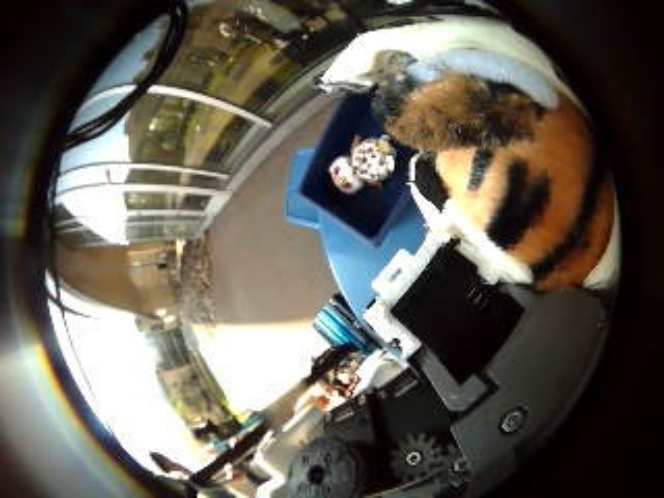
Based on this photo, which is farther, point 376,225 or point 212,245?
point 212,245

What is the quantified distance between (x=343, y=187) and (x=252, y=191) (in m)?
2.060

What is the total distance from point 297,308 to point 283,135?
191.4 centimetres

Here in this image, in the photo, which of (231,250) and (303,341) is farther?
(231,250)

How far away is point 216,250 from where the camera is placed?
289.3 centimetres

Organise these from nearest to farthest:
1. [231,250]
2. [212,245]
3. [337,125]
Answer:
[337,125] < [231,250] < [212,245]

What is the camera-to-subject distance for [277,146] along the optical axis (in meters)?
1.653

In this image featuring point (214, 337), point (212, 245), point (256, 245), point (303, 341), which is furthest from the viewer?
point (214, 337)

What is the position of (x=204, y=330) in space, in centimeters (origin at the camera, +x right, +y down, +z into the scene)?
(-443.8, 301.1, 408.2)

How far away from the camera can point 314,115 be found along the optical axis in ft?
4.382

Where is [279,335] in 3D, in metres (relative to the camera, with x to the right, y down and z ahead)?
(-0.686, 1.185, 1.838)

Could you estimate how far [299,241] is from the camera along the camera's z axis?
1520mm

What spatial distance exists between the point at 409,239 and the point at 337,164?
229 millimetres

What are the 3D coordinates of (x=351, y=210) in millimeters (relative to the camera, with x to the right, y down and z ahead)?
(51, -86, 387)

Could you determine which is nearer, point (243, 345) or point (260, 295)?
point (260, 295)

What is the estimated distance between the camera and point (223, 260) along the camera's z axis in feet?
8.900

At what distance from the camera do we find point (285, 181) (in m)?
1.594

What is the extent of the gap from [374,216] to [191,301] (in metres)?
6.403

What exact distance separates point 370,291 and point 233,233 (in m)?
2.634

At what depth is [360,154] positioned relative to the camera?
28.5cm

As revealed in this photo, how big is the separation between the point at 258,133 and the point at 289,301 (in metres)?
1.972

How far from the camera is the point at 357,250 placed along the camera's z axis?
0.400 m

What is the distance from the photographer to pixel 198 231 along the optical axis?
328.1 centimetres
